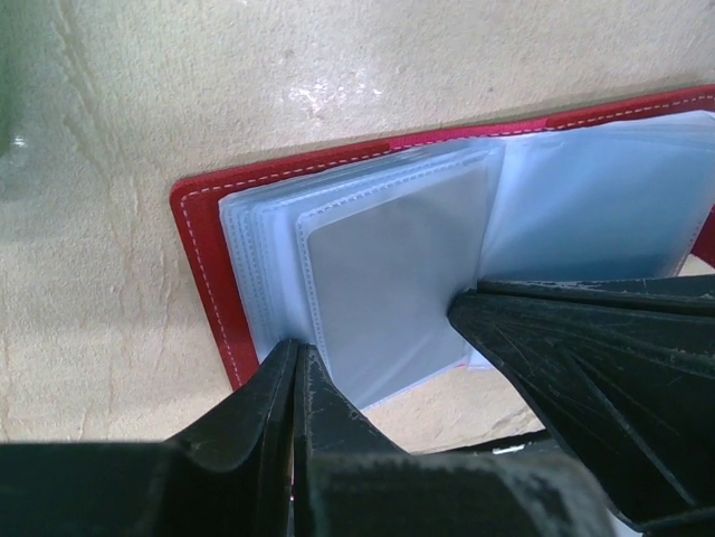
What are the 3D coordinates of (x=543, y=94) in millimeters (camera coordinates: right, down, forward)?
(50, -47, 133)

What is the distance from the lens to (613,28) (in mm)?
127

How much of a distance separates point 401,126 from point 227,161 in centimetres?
4.6

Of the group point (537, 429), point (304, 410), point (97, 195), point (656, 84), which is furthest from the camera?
point (537, 429)

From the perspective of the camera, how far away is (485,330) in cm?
15.7

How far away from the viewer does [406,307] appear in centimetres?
15.7

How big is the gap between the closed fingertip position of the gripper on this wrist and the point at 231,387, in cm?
4.2

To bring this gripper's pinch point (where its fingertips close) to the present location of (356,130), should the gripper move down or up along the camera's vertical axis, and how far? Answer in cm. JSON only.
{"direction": "up", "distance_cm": 6.1}

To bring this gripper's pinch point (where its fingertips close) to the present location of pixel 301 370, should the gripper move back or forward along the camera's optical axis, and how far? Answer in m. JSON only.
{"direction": "back", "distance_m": 0.032}

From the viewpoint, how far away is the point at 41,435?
0.16 m

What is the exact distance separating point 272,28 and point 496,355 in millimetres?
114

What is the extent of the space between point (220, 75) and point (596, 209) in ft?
0.39

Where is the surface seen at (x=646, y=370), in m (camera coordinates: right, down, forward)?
(0.070, 0.025, 0.120)

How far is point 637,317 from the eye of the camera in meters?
0.13

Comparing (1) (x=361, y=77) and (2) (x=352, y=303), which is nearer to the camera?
(1) (x=361, y=77)

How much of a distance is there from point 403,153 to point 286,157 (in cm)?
3.1

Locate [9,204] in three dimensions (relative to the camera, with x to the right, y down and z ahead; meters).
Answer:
(-0.084, -0.016, 0.109)

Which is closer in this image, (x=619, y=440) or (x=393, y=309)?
(x=619, y=440)

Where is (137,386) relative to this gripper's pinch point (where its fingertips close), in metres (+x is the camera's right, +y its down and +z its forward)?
(-0.057, 0.015, 0.012)

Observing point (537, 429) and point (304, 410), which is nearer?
point (304, 410)

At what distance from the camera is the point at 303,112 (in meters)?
0.12

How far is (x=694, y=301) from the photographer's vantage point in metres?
0.12

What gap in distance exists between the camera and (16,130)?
100 mm

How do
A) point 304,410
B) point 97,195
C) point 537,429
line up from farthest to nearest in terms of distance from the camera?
point 537,429
point 97,195
point 304,410

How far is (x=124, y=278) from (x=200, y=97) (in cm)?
5.6

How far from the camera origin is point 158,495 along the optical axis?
0.03 m
